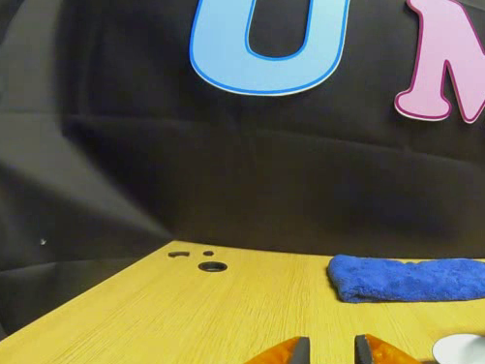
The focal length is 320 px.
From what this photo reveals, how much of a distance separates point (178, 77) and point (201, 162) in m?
0.192

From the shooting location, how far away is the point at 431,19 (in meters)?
0.444

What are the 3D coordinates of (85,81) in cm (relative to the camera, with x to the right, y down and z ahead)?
(-35.3, -23.8, 56.5)

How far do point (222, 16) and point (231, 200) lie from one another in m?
0.407

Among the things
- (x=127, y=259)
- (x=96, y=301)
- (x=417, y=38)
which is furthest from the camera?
(x=127, y=259)

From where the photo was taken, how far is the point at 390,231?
57.0 cm

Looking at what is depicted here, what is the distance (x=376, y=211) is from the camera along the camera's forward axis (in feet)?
1.854

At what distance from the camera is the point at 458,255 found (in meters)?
0.549

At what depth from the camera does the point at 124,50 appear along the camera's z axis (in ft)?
1.776

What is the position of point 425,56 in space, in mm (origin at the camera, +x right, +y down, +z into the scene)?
(329, -284, 466)

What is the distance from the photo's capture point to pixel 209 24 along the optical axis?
507 millimetres

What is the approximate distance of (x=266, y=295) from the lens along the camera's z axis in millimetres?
435

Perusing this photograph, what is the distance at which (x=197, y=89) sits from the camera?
547mm

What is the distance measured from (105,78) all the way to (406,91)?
0.598m

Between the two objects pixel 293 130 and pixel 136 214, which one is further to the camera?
pixel 136 214

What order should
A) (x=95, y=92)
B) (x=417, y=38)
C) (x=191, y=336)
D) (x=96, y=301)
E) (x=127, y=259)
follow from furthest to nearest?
(x=127, y=259)
(x=95, y=92)
(x=417, y=38)
(x=96, y=301)
(x=191, y=336)

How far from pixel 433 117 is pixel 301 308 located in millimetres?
458

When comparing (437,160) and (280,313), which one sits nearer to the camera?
(280,313)

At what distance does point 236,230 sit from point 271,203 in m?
0.104

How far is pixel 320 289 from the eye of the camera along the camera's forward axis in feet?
1.515

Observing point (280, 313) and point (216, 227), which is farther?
point (216, 227)

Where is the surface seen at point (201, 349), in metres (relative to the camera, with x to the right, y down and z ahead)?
(-0.056, 0.194, 0.279)

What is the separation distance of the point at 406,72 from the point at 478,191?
32.7 cm
